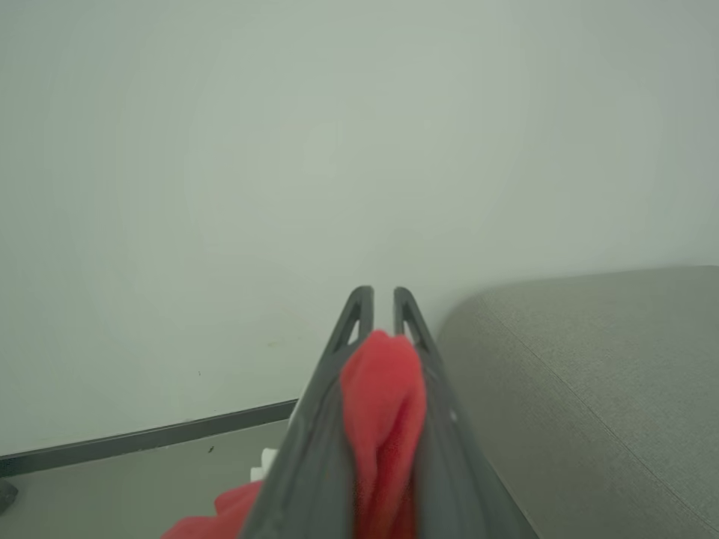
Which one is less deep in the scene, point x=559, y=214 or point x=114, y=436? -> point x=114, y=436
What is the depth value of point x=501, y=132? -> 583 millimetres
what's the real distance point x=1, y=234 to point x=114, y=436 -> 391 millimetres
By how much does the camera's distance to point x=684, y=391 exceed its distance to point x=1, y=234? -> 66 millimetres
Point x=323, y=183 — depth? -> 530 millimetres
Please report the distance between the lens and point x=711, y=418. -> 444 millimetres
Please give distance of point x=711, y=418 from point x=559, y=214. -> 440 millimetres
